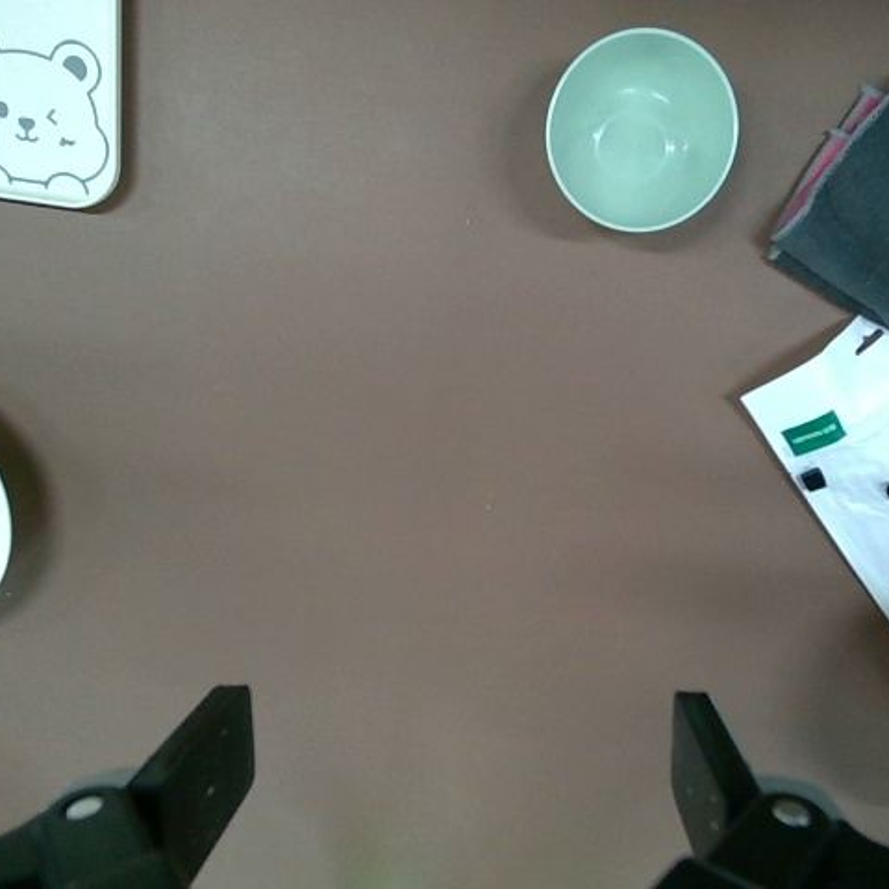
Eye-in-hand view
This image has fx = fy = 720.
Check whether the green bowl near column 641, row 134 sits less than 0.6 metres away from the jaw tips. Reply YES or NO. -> YES
